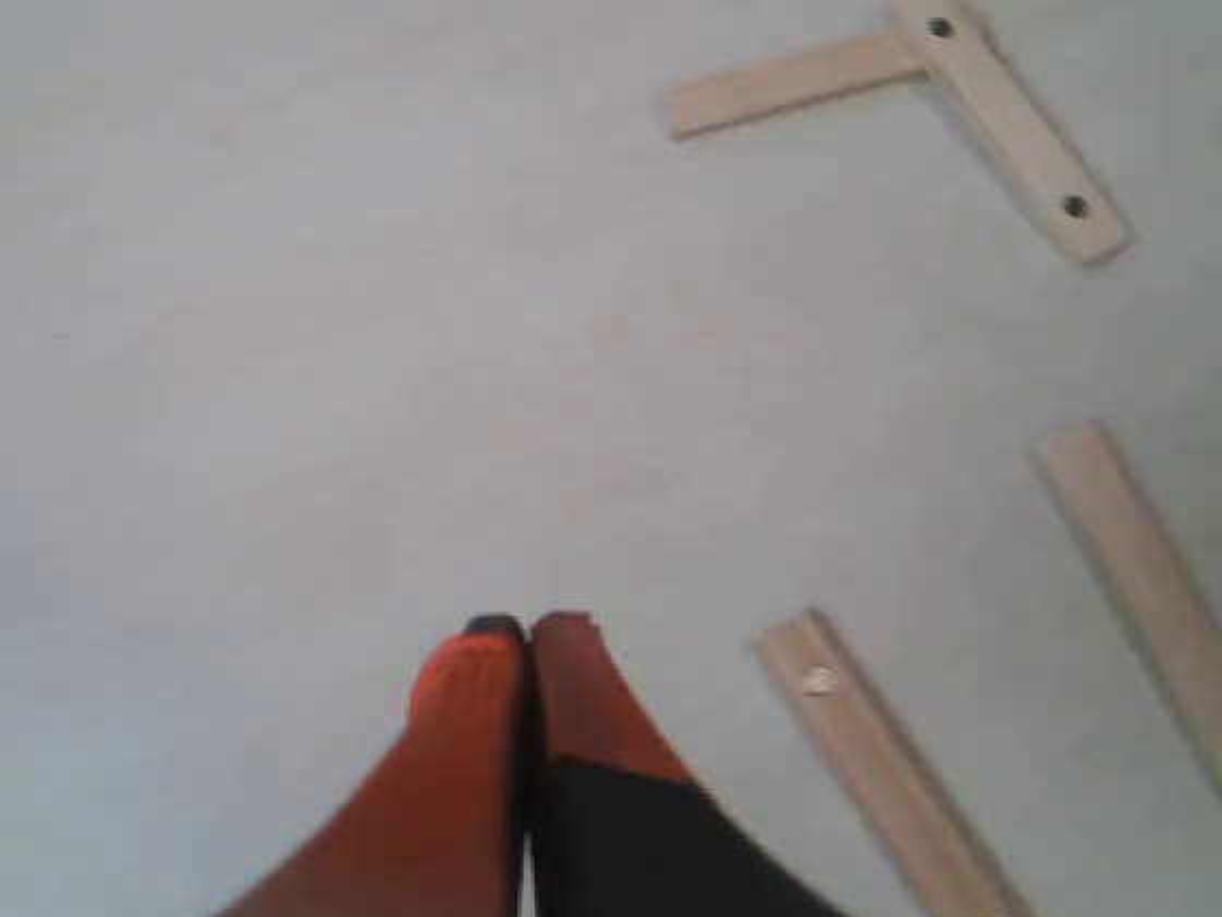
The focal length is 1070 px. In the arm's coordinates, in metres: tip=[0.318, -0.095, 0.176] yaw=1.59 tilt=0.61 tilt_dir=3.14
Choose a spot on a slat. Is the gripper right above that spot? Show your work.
Slat: at (956, 880)
Going straight down, the gripper lands at: (512, 689)
Error right in the image ≈ 0.116 m
Error up in the image ≈ -0.047 m
Image right, in the arm's axes = (cos(yaw), sin(yaw)) = (cos(1.59), sin(1.59)) = (-0.019, 1.000)
Image up, in the arm's axes = (-sin(yaw), cos(yaw)) = (-1.000, -0.019)
Move = error right * image right + error up * image up = 0.116 * (-0.019, 1.000) + (-0.047) * (-1.000, -0.019) = (0.045, 0.117) m
Goal = tip + move = (0.318, -0.095) + (0.045, 0.117) = (0.363, 0.022) m
Length of the move = sqrt(0.045^2 + 0.117^2) = 0.125 m
Lined up (within 0.02 m)? 0.125 >= 0.02, so no
